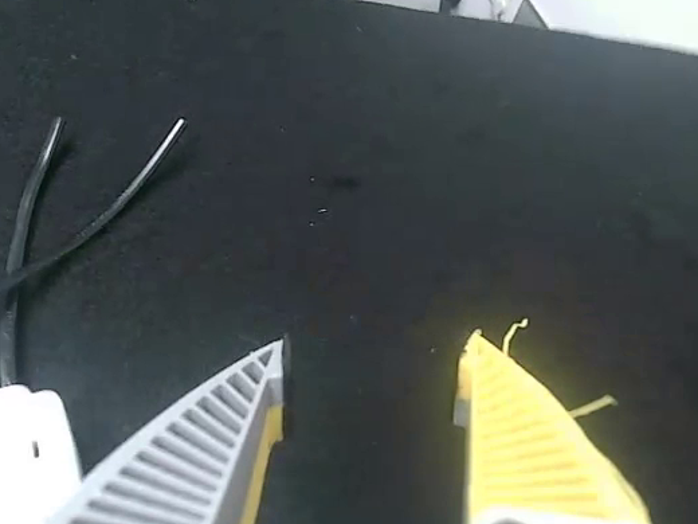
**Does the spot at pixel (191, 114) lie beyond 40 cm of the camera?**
nope

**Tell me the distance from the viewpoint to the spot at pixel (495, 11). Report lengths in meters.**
1.125 m

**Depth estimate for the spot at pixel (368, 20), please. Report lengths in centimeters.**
40.5 cm

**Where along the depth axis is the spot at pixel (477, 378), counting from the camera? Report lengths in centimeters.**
11.3 cm

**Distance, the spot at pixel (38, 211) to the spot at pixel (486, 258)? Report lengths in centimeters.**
19.4 cm

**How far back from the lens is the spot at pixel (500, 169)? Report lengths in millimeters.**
328 mm

